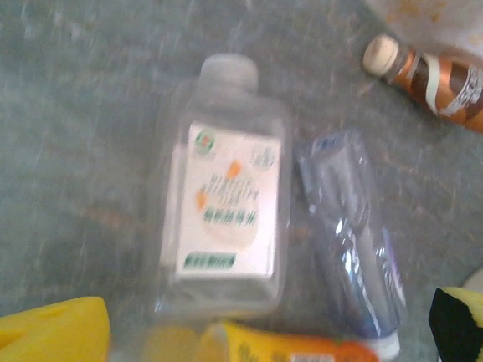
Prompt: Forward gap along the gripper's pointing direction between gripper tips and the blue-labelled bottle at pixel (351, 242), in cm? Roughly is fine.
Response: 13 cm

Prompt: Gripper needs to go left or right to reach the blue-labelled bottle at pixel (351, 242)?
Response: right

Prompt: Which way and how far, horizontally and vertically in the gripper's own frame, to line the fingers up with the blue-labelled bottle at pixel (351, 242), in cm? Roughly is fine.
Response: 6 cm right, 7 cm down

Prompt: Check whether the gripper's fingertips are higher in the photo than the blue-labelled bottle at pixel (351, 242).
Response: no

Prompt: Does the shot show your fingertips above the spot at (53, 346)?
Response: yes

